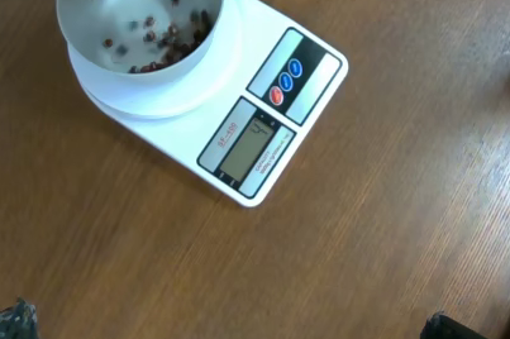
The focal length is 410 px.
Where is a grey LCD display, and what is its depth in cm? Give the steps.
Pixel: (257, 133)
Opposite edges: (229, 175), (263, 124)
Size in the image = √((263 − 229)² + (175 − 124)²) = 61 px
True size ≈ 5.0 cm
Depth = focal length × true size ÷ size in the image = 410 × 5.0 ÷ 61 = 33.6 cm
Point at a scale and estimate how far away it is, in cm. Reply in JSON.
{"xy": [229, 118], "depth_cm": 33.6}
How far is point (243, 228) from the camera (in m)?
0.343
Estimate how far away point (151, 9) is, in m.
0.333
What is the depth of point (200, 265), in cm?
34.0
